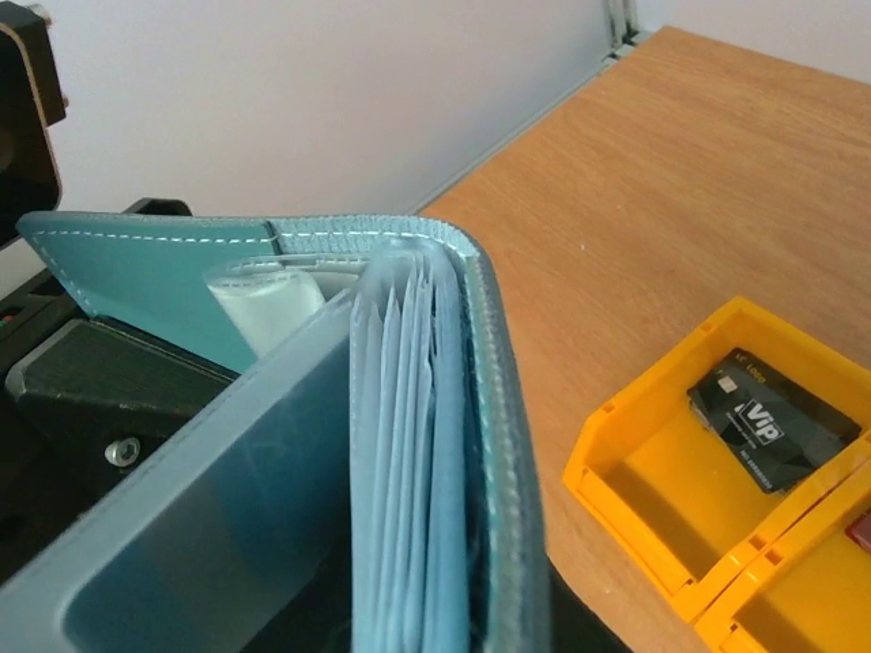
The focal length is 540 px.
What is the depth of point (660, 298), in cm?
47.8
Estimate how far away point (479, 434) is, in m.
0.062
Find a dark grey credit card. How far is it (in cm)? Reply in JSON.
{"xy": [779, 427], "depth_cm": 35.3}
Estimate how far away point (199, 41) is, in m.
0.508
